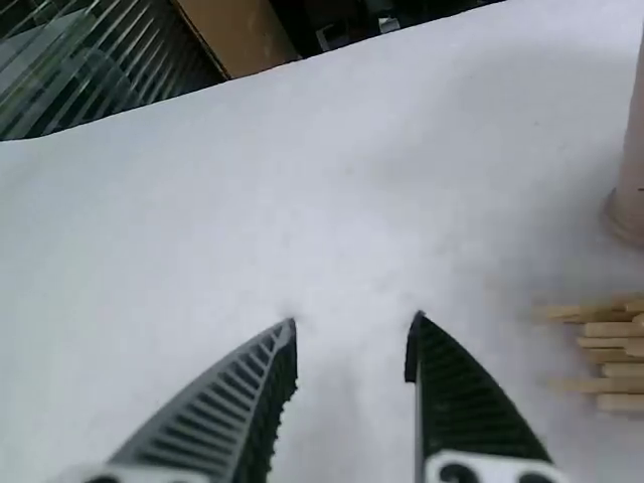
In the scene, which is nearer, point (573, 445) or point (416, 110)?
point (573, 445)

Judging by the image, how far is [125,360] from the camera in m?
0.261

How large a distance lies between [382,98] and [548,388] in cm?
21.9

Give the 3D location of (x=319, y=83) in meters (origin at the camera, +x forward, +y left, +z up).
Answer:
(0.360, 0.001, 0.126)

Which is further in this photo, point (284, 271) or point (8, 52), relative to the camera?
point (8, 52)

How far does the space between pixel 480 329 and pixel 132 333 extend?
0.646 feet

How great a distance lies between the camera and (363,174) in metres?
0.277

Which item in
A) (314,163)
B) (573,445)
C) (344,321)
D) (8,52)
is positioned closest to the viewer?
(573,445)

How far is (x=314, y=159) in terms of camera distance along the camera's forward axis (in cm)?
30.5

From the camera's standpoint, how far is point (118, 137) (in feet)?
1.427

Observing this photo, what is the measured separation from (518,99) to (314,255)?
5.85 inches

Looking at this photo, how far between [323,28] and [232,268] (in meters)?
1.444

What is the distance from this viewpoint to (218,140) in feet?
1.197

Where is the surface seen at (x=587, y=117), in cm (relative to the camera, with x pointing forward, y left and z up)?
(23.5, -13.7, 6.4)

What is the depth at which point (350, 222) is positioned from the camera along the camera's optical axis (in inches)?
10.12

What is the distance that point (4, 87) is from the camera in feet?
1.935

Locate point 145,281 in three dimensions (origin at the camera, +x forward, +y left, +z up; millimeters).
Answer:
(296, 114, -25)

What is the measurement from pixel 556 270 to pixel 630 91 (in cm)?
11.5

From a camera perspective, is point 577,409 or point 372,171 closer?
point 577,409

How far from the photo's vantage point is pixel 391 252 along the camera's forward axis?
0.767 feet

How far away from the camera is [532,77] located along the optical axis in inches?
10.62

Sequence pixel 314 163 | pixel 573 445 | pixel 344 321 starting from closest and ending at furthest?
1. pixel 573 445
2. pixel 344 321
3. pixel 314 163

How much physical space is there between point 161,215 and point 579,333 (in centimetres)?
27.2
